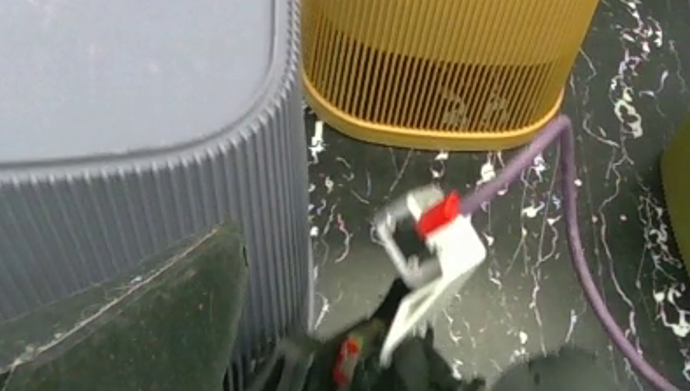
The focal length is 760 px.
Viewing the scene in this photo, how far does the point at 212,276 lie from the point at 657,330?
20.59 inches

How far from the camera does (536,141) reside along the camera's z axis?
2.037 feet

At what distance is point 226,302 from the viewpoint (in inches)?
5.73

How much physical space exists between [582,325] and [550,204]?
10.7 cm

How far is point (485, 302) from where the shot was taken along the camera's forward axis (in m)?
0.58

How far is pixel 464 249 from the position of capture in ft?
1.16

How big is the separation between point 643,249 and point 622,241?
0.02 meters

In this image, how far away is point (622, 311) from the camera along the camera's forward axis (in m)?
0.58

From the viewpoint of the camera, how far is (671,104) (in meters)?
0.69

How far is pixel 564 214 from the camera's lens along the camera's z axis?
2.039 ft

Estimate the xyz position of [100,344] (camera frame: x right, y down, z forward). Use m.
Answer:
(-0.028, 0.018, 0.098)

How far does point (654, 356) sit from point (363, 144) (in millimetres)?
289

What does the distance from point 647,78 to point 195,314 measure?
0.67 meters

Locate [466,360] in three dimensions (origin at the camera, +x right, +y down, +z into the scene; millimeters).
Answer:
(90, 120, 555)

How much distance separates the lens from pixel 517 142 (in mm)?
646

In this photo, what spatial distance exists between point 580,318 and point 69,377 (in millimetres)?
536

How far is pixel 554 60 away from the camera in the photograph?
57.0 centimetres

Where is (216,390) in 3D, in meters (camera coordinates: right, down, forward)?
(-0.022, 0.034, 0.142)
